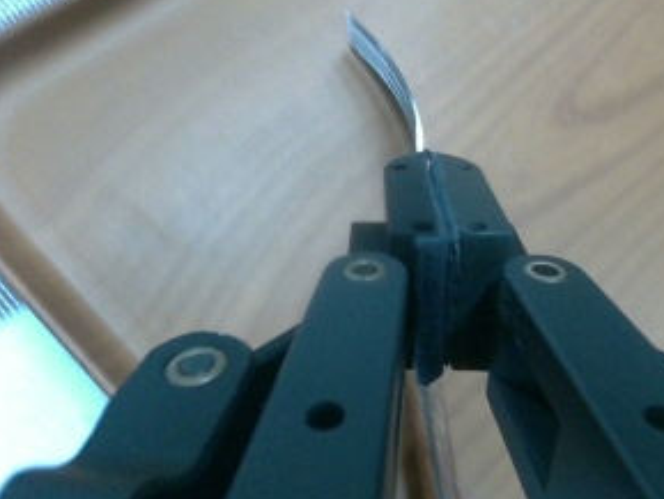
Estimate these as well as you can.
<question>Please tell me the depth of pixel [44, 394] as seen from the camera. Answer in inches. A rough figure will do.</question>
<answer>6 in</answer>
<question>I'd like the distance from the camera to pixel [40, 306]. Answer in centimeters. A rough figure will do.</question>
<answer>14 cm</answer>
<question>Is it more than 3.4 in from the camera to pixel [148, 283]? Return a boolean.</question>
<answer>true</answer>
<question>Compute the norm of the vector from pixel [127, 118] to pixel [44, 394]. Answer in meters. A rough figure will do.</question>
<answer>0.08 m</answer>
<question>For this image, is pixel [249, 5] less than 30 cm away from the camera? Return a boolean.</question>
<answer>true</answer>
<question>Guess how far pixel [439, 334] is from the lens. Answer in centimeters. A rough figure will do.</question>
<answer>9 cm</answer>
